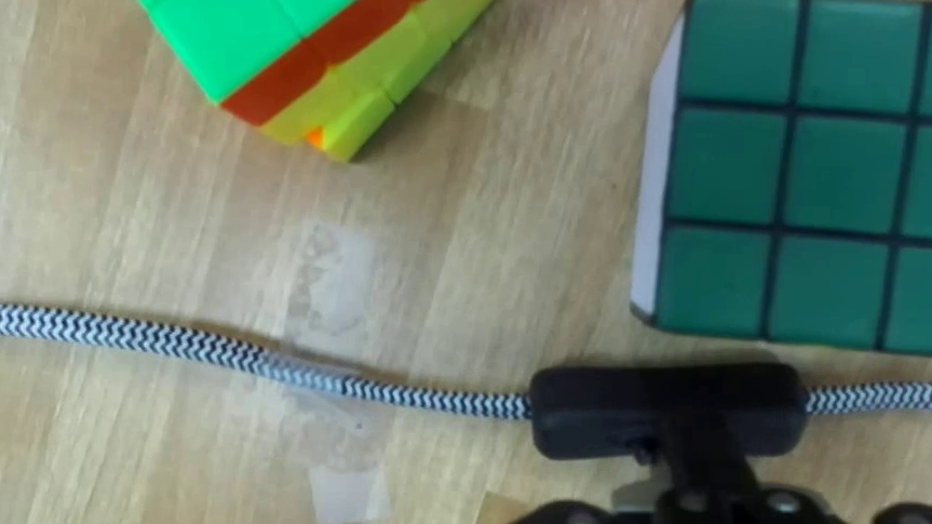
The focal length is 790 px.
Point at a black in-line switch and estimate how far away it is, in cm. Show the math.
Location: (591, 414)
Opposite edges: (529, 414), (807, 410)
Size in pixels = sqrt((807 - 529)^2 + (414 - 410)^2) = 278 px
Actual size: about 5.9 cm
Depth = focal length * actual size / size in pixels = 790 * 5.9 / 278 = 16.8 cm
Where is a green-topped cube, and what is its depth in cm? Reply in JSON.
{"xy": [846, 175], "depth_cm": 12.4}
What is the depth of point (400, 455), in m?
0.189
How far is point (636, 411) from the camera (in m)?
0.167
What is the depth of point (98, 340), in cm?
18.4
